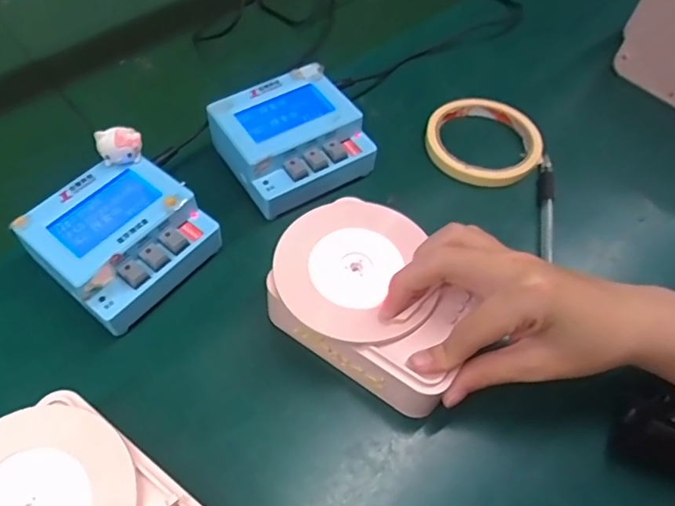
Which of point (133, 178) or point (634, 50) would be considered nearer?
point (133, 178)

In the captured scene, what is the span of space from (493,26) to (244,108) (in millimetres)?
328

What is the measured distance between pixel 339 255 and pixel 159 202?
0.419 feet

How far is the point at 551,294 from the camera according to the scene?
0.882ft

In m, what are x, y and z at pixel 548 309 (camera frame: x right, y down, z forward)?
(0.102, 0.027, 0.269)

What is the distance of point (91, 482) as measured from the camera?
24.7 cm

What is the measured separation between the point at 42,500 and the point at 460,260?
24.1 cm

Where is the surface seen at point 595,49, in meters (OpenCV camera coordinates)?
(0.251, -0.200, 0.547)

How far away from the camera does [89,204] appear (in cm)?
34.9

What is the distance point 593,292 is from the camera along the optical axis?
281 mm

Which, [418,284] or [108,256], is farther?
[108,256]

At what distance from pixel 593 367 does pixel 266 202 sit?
232mm

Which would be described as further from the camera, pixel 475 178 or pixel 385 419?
pixel 475 178

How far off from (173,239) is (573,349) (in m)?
0.249

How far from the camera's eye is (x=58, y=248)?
324mm

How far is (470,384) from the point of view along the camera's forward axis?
301 millimetres

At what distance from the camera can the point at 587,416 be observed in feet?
1.087

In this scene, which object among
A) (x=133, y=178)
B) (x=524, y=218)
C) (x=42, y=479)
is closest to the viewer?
(x=42, y=479)

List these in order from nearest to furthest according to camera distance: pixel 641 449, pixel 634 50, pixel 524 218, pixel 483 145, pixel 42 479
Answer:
pixel 42 479 → pixel 641 449 → pixel 524 218 → pixel 483 145 → pixel 634 50

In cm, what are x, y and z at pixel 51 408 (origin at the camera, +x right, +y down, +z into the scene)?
(-15.3, 8.3, 26.5)

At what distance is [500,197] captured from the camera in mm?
426

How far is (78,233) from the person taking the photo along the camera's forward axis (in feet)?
1.098

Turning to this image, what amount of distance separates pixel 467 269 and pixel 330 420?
0.127 meters
